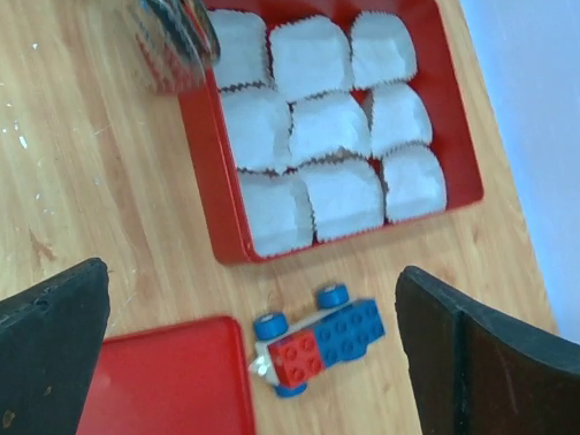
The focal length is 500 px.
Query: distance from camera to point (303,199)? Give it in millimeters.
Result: About 410 mm.
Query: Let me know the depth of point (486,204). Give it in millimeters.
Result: About 555 mm.
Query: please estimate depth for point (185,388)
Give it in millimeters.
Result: About 360 mm.
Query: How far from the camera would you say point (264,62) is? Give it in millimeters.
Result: About 415 mm.
